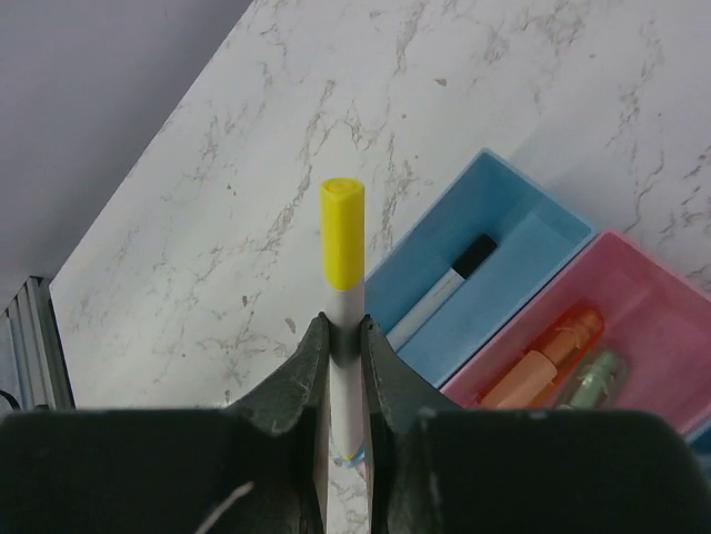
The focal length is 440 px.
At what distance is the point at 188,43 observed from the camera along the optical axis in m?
0.542

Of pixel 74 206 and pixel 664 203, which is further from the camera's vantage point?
pixel 74 206

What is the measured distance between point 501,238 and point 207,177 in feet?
1.068

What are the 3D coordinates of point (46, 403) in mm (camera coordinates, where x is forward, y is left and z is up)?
(544, 389, -171)

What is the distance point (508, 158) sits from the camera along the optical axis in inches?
11.57

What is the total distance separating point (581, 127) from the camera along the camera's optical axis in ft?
0.894

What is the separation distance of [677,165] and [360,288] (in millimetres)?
219

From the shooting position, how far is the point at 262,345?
37.6 centimetres

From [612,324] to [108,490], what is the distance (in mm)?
262

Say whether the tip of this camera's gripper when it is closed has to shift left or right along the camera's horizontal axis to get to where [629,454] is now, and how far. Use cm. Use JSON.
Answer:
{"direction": "right", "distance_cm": 2.3}

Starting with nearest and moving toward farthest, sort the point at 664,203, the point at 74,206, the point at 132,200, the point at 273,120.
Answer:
the point at 664,203 < the point at 273,120 < the point at 132,200 < the point at 74,206

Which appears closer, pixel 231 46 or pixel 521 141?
pixel 521 141

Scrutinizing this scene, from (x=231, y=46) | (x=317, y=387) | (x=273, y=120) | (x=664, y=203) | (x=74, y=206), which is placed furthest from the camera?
(x=74, y=206)

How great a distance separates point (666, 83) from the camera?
0.253 m

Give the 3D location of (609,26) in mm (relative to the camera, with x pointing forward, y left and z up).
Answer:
(277, -165, 156)

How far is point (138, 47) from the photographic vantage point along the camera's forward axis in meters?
0.515

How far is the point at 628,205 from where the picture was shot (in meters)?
0.250

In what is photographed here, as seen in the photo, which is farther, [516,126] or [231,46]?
[231,46]

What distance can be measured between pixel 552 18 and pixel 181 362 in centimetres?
42.7

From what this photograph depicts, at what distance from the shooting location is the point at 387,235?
33.3 cm

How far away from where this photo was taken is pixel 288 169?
1.329 feet

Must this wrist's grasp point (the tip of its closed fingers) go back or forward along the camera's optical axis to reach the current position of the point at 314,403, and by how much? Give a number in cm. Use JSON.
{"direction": "back", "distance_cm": 6.7}

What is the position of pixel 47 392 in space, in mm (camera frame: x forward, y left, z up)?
(549, 391, -159)

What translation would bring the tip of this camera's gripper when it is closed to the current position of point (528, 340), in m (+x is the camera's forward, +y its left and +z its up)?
(0.092, -0.099, -0.020)

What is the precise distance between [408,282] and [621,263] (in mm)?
117

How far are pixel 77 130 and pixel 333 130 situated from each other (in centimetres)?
37.3

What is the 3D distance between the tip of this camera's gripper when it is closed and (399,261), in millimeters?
112
